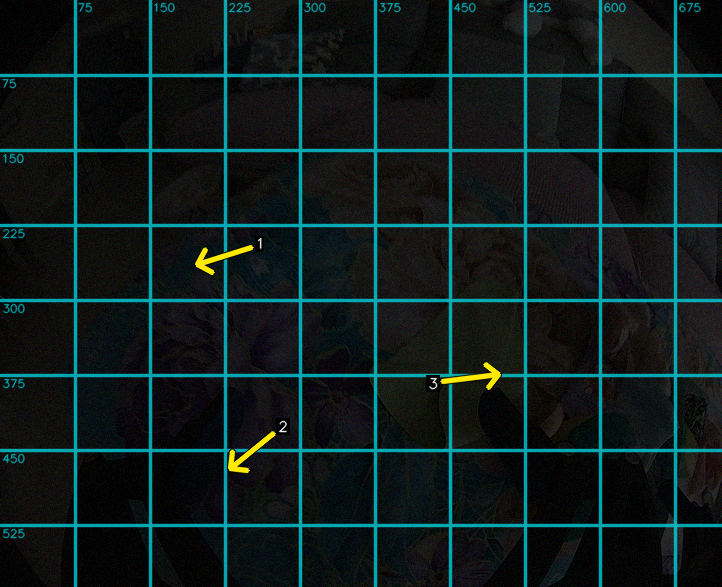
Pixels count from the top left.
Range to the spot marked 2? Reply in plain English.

That's 15.7cm.

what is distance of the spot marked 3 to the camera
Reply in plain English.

It's 20.1cm away.

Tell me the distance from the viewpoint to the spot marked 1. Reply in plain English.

25.1cm.

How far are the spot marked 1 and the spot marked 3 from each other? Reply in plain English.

30.2cm or so.

